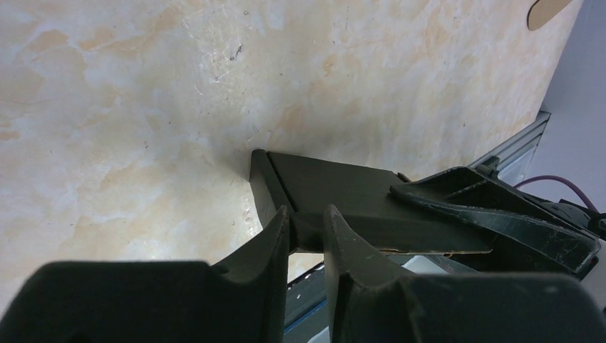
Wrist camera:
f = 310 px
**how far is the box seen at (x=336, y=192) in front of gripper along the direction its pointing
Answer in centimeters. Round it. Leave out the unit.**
4

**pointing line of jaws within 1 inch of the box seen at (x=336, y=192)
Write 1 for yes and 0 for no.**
0

